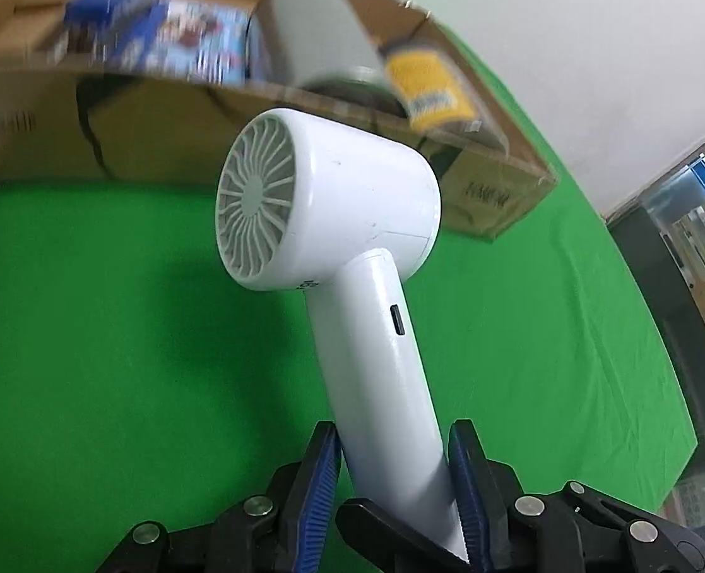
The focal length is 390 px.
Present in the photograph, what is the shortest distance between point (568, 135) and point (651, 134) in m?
0.696

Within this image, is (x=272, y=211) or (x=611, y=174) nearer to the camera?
(x=272, y=211)

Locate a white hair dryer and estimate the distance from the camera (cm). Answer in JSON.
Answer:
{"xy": [334, 208], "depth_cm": 10.2}

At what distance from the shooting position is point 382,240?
0.371ft

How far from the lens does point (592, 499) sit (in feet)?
0.253

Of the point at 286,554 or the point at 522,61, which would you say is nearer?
the point at 286,554

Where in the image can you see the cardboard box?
(144, 126)

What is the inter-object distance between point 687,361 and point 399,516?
9.450ft

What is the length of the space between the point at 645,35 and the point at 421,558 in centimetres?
197.9

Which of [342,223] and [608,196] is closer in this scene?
[342,223]

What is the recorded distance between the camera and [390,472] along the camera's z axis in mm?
99

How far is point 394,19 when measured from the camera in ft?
1.440

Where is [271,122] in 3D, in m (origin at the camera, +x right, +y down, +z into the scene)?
(-0.025, -0.048, 0.105)

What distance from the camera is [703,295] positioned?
71.63 inches

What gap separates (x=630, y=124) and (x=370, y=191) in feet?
7.515

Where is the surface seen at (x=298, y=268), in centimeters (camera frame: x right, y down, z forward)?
(-1.5, -0.5, 10.4)

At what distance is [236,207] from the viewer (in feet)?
0.378

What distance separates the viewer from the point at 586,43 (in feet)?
3.726

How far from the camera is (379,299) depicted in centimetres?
10.9
